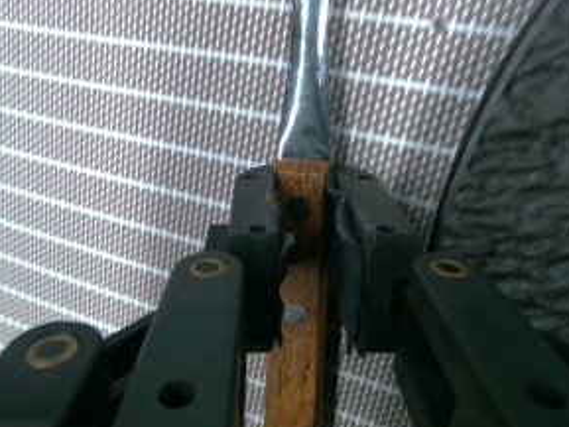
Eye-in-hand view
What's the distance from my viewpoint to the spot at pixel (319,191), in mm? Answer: 93 millimeters
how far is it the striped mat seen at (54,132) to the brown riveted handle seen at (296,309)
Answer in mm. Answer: 94 millimeters
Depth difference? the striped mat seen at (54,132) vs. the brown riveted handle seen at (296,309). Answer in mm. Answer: 31 millimeters
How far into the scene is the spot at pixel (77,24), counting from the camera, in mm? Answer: 120 millimeters
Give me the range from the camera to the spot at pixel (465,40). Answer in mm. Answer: 92 millimeters
